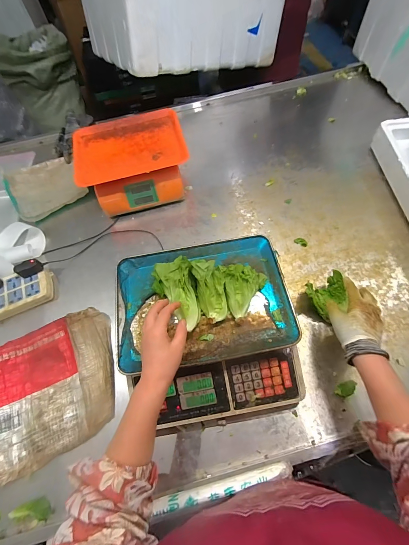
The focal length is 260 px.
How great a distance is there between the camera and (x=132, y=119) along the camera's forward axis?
2.453ft

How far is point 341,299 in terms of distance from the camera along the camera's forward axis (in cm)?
55.7

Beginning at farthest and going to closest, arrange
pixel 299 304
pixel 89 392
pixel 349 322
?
pixel 299 304 > pixel 89 392 > pixel 349 322

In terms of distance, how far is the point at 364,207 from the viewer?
2.315ft

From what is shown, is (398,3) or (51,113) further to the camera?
(51,113)

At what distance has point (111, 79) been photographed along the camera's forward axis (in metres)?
1.345

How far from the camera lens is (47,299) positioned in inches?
24.68

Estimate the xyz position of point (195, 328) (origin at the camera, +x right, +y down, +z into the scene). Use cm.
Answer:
(-1.7, 10.3, 48.5)

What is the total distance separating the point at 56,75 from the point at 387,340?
1.827 metres

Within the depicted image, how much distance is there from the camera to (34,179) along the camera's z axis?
2.711ft

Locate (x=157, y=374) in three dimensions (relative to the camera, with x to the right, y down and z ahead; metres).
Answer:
(-0.067, 0.145, 0.373)

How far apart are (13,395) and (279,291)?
582mm

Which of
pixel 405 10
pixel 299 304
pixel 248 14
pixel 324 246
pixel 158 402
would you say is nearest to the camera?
pixel 158 402

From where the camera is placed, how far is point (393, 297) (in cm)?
58.7

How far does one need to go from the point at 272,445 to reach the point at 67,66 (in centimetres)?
189.7

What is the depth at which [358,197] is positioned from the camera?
72.7 centimetres

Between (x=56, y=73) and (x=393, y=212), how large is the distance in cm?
167.4

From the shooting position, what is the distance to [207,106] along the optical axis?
970 millimetres

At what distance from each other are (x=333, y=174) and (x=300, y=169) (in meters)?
0.097

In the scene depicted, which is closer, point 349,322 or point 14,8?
point 349,322

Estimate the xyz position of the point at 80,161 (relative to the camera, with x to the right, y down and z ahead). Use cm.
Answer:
(-32.5, -29.1, 68.9)

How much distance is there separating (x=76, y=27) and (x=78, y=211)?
4.704 ft

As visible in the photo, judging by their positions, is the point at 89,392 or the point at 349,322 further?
the point at 89,392
